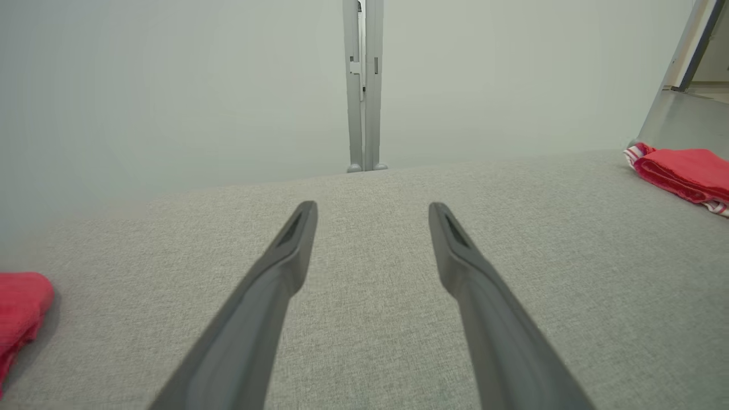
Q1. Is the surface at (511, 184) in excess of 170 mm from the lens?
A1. yes

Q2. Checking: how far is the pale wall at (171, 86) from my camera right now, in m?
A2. 0.58 m

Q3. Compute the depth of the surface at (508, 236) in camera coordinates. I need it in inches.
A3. 11 in

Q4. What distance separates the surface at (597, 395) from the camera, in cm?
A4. 16 cm

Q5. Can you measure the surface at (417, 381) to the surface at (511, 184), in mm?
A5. 296 mm

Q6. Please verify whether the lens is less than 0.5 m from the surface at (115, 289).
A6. yes

